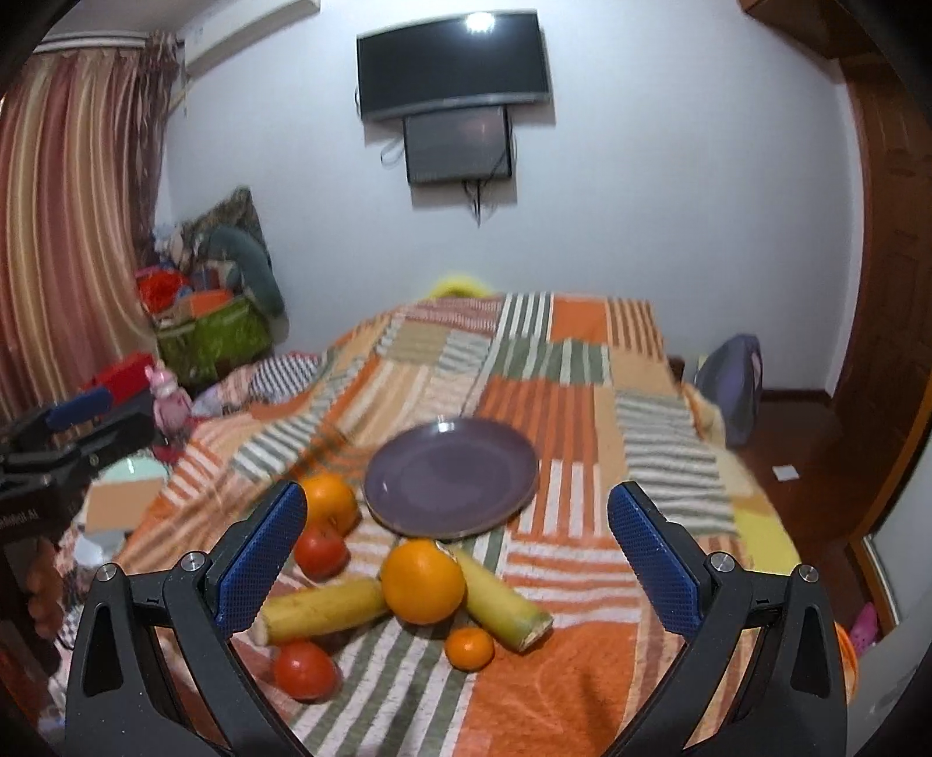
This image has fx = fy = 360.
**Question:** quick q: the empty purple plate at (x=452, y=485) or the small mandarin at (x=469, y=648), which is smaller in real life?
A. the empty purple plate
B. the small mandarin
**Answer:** B

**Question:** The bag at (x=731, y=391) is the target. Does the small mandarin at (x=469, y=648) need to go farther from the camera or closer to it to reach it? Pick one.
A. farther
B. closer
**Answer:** A

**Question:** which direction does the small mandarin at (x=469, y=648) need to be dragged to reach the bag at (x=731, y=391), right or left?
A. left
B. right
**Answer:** B

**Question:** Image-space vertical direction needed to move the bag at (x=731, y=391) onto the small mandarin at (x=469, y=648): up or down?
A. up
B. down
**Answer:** B

